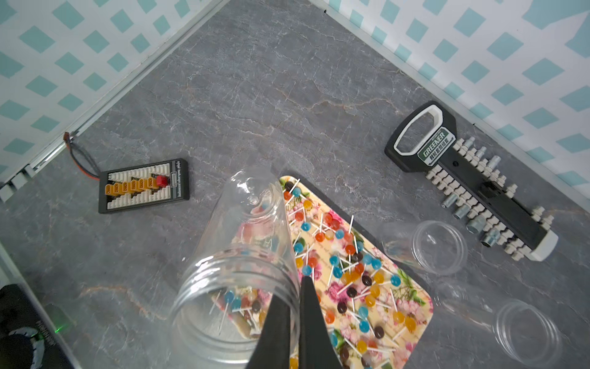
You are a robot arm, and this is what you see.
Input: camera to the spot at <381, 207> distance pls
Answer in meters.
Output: 0.349 m or so.
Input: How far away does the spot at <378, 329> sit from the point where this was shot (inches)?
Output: The spot at <378, 329> sits about 11.8 in away.
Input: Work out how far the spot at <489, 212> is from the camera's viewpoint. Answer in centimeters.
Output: Looks like 33.2 cm.
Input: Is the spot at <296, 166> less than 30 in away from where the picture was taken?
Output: Yes.
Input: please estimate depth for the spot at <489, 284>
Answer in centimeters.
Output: 32.3 cm.
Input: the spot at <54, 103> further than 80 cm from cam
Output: No.
